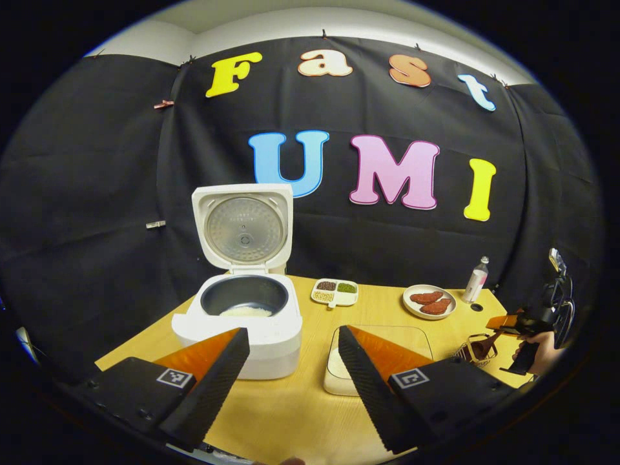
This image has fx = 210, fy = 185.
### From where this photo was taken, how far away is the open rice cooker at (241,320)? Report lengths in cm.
Its depth is about 28.1 centimetres.

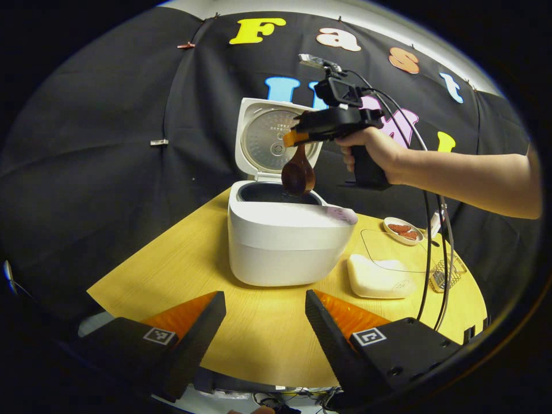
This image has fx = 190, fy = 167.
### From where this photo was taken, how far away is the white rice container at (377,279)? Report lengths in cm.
Its depth is about 31.0 centimetres.

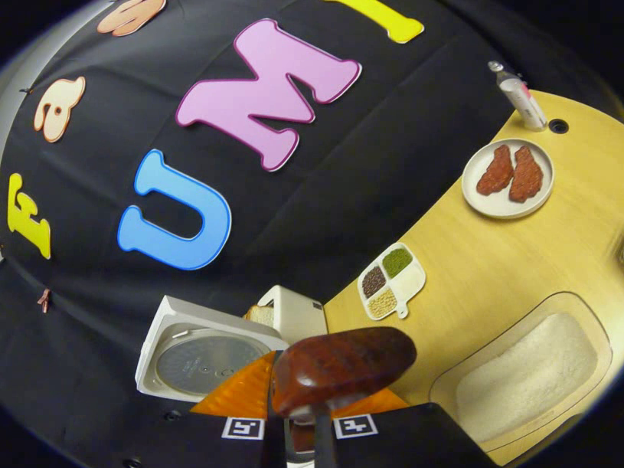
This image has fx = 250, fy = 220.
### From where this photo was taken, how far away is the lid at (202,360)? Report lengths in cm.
Its depth is about 28.9 centimetres.

